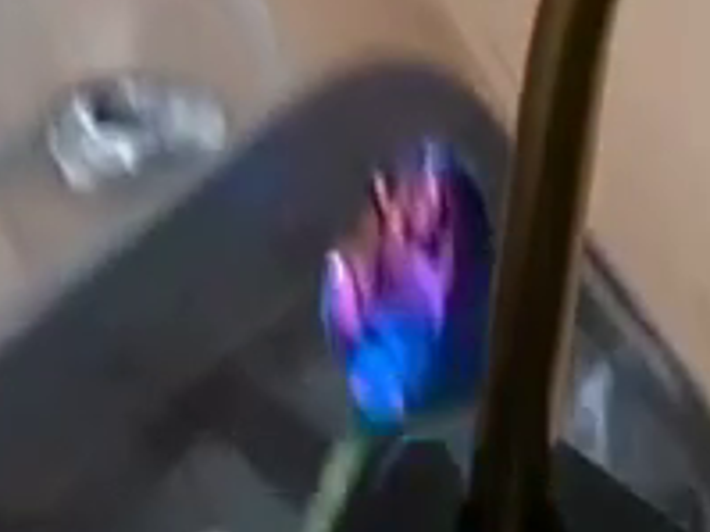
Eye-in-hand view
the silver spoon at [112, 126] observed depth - 33.8 cm
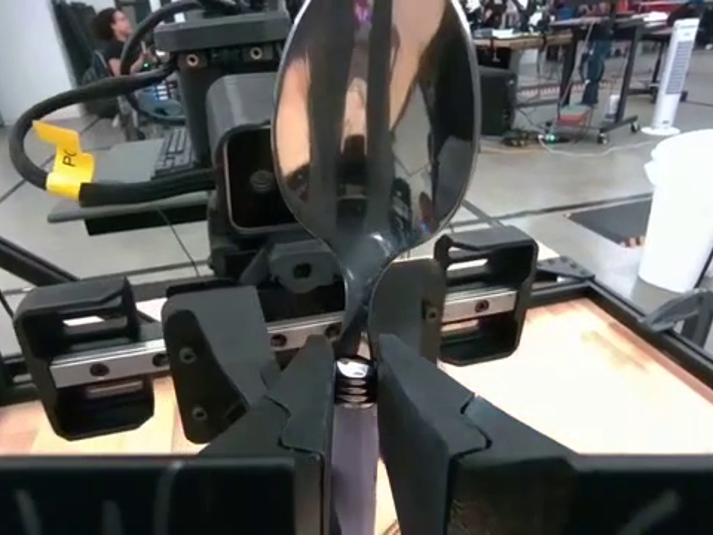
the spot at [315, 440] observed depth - 6.1 cm
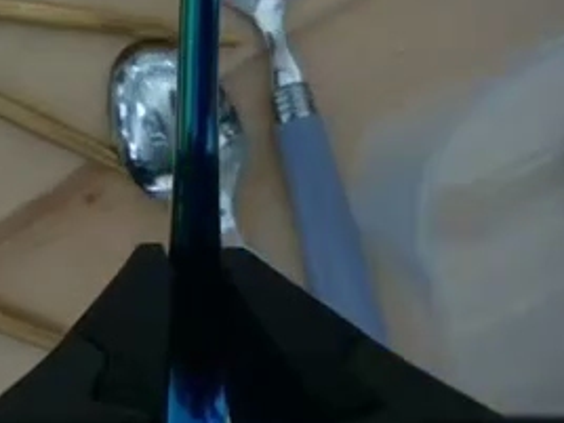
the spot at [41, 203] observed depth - 19.4 cm
